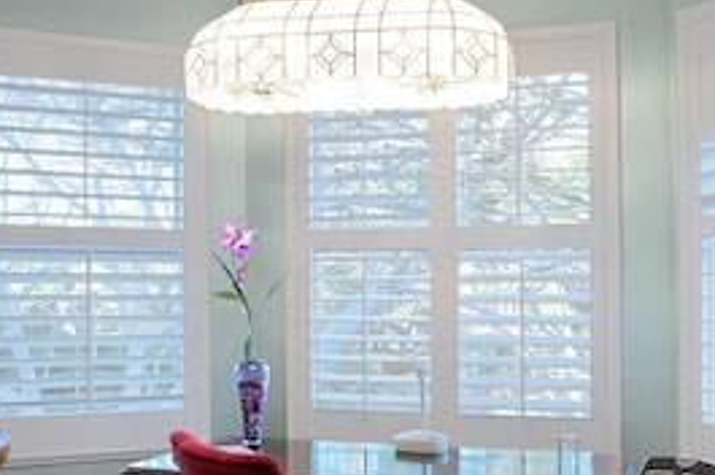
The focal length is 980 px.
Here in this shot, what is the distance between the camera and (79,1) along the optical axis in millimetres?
3836

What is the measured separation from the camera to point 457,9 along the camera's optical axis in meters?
2.60

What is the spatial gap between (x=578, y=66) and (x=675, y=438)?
139 cm

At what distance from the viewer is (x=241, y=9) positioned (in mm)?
2739

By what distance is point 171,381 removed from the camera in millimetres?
3834

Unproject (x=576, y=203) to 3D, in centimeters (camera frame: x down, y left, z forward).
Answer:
(-12, -80, 363)

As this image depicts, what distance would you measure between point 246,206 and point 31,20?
107 centimetres

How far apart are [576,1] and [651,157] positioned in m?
0.65

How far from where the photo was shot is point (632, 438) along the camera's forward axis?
349 centimetres

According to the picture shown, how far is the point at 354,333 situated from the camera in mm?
3854

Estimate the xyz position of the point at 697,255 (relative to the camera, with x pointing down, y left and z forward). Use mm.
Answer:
(63, -1166, 3375)

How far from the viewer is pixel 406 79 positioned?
102 inches

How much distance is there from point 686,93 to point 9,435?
2.72 metres

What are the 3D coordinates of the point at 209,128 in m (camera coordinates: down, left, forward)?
(-0.43, 0.60, 3.98)

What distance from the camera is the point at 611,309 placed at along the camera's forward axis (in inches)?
140

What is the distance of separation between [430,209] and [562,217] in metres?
0.50

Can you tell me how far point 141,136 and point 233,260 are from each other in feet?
1.97

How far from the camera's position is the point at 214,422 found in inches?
154
